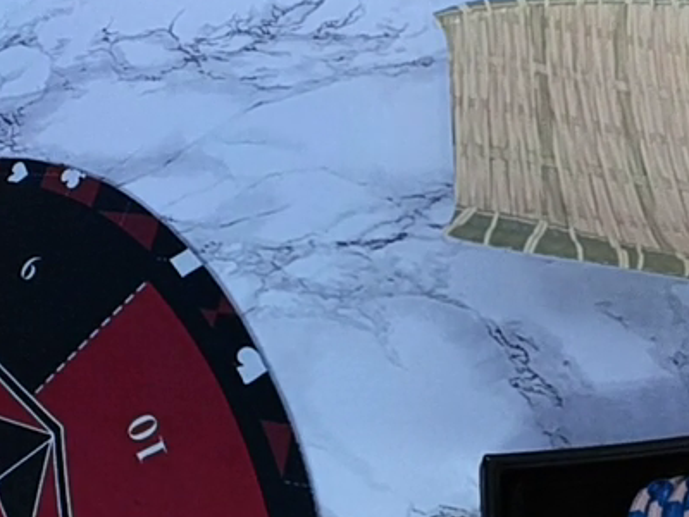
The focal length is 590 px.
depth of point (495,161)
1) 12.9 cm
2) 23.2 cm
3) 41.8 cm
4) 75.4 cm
2) 23.2 cm
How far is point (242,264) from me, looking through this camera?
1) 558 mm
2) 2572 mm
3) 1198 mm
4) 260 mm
4) 260 mm
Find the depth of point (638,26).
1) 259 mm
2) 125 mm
1) 259 mm
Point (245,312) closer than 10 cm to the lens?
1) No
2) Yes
1) No
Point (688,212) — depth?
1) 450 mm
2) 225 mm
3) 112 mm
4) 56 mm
2) 225 mm
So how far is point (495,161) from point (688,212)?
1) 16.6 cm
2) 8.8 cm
2) 8.8 cm
